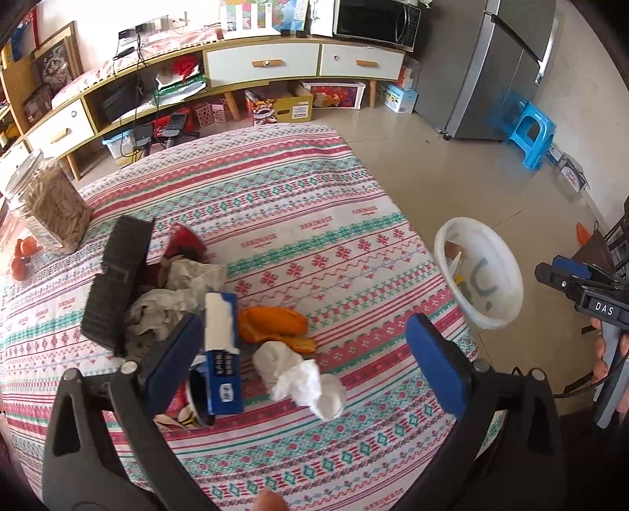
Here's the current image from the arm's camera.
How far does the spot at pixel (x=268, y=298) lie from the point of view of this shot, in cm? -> 23.1 centimetres
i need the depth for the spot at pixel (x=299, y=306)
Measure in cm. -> 22.8 centimetres
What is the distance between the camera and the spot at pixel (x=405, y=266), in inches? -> 10.3 inches
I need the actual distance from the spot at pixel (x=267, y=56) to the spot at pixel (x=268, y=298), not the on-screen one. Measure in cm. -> 97.0 centimetres
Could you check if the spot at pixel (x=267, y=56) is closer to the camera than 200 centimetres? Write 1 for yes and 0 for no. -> 1
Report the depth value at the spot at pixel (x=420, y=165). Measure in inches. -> 35.5 inches
